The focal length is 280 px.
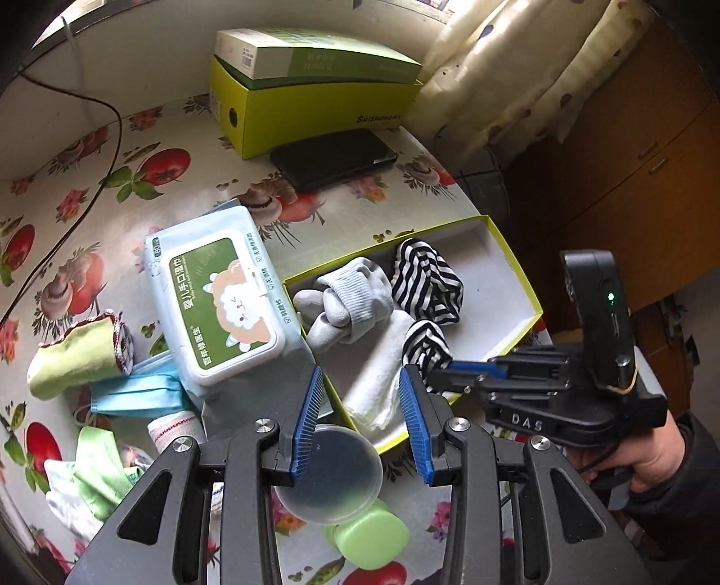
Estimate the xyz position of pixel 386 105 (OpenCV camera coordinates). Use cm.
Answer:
(4.1, -28.7, 32.9)

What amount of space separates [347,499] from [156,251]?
214 mm

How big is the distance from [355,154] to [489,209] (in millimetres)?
521

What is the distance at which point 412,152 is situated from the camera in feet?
1.261

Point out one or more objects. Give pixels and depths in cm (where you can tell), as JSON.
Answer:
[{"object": "blue face mask", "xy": [131, 396], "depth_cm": 13.9}, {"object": "green cloth", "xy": [72, 360]}, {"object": "cable", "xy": [117, 142]}, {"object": "black case", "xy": [333, 158], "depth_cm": 30.9}, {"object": "white towel", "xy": [383, 383], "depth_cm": 21.1}, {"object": "clear round lid", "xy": [333, 477]}]

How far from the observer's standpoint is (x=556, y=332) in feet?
2.993

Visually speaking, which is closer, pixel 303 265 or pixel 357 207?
pixel 303 265

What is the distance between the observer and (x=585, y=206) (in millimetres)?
648

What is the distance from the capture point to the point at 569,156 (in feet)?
2.001

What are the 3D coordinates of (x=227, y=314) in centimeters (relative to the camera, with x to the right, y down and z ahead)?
(-7.9, 0.7, 15.4)

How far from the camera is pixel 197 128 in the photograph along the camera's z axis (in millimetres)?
275

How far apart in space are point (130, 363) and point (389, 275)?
0.807ft

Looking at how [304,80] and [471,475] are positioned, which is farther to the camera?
[304,80]

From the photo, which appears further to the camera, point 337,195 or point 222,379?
point 337,195

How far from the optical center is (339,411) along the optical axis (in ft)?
0.630

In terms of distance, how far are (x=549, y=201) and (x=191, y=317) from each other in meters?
1.045

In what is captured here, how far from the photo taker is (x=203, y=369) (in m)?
0.138

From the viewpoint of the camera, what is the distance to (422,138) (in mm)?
421
